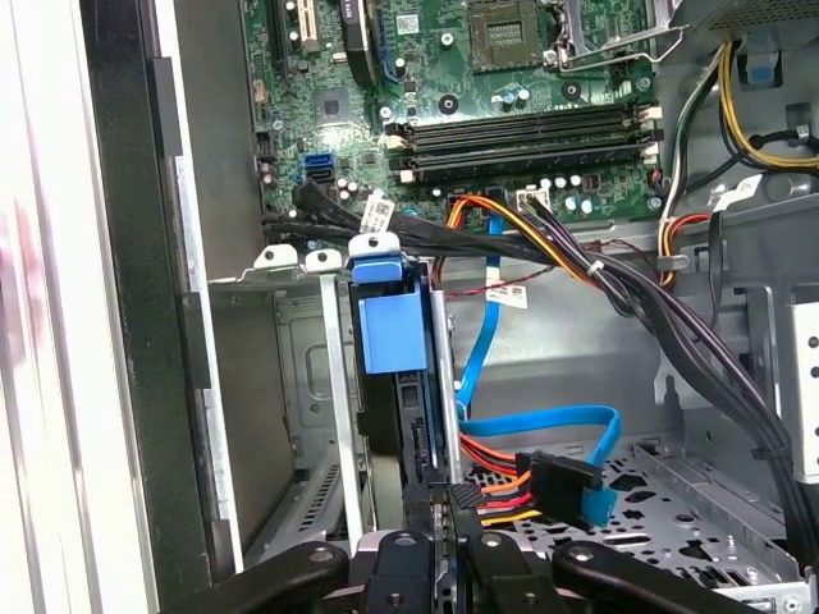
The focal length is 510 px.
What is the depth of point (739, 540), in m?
0.210
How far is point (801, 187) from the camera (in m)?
0.318
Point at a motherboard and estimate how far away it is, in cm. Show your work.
Pixel: (419, 101)
Edge pixels: (252, 111), (657, 111)
Size in pixels = 657 − 252 = 405 px
Real size ≈ 24.0 cm
Distance = focal length × real size ÷ size in pixels = 510 × 24.0 ÷ 405 = 30.2 cm
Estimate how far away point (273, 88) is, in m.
0.312
